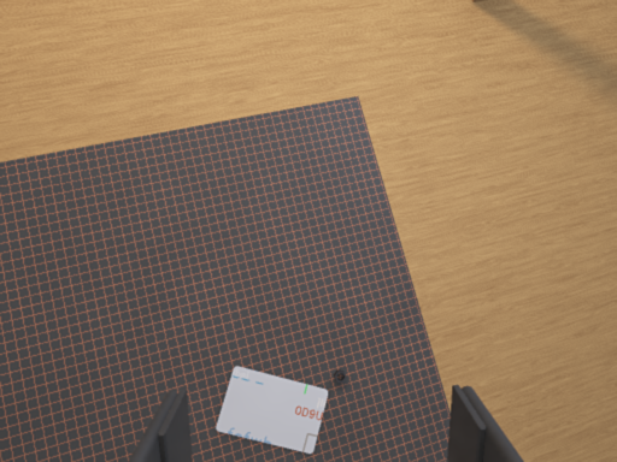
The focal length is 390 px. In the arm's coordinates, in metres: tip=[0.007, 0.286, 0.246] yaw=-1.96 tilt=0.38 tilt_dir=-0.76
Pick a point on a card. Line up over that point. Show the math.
Card: at (272, 409)
Spot straight below the gripper: (270, 330)
Error right in the picture: about 0.002 m
Error up in the picture: about -0.066 m
Picture right, in the arm's axes = (cos(yaw), sin(yaw)) = (cos(-1.96), sin(-1.96)) = (-0.379, -0.925)
Picture up, in the arm's axes = (-sin(yaw), cos(yaw)) = (0.925, -0.379)
Move = error right * picture right + error up * picture up = 0.002 * (-0.379, -0.925) + (-0.066) * (0.925, -0.379) = (-0.062, 0.023) m
Goal = tip + move = (0.007, 0.286) + (-0.062, 0.023) = (-0.055, 0.309) m
Length of the move = sqrt((-0.062)^2 + 0.023^2) = 0.066 m
Lined up before moving (within 0.02 m)? 0.066 >= 0.02, so no
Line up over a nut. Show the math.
Nut: at (344, 377)
Spot straight below the gripper: (270, 330)
Error right in the picture: about 0.065 m
Error up in the picture: about -0.042 m
Picture right, in the arm's axes = (cos(yaw), sin(yaw)) = (cos(-1.96), sin(-1.96)) = (-0.379, -0.925)
Picture up, in the arm's axes = (-sin(yaw), cos(yaw)) = (0.925, -0.379)
Move = error right * picture right + error up * picture up = 0.065 * (-0.379, -0.925) + (-0.042) * (0.925, -0.379) = (-0.063, -0.044) m
Goal = tip + move = (0.007, 0.286) + (-0.063, -0.044) = (-0.056, 0.242) m
Length of the move = sqrt((-0.063)^2 + (-0.044)^2) = 0.077 m
Lined up before moving (within 0.02 m)? 0.077 >= 0.02, so no
